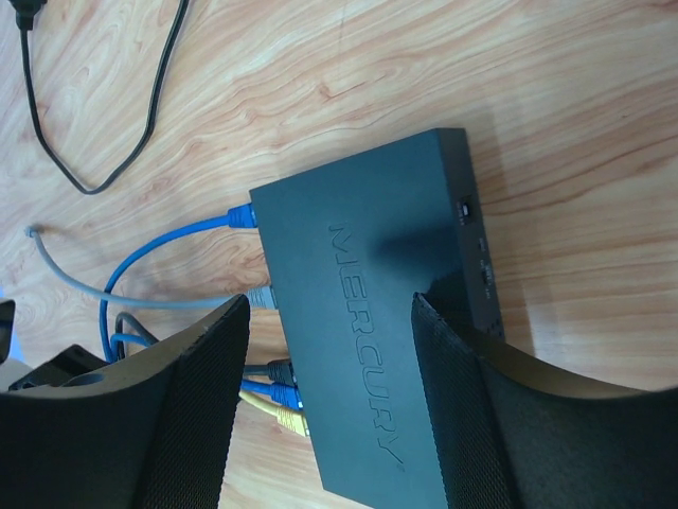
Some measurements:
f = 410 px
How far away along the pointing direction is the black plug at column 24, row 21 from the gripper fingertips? Estimated 303 millimeters.
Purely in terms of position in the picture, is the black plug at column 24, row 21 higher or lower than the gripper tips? The black plug at column 24, row 21 is higher in the picture.
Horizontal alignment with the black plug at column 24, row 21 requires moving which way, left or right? Left, that's it.
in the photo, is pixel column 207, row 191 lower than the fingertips No.
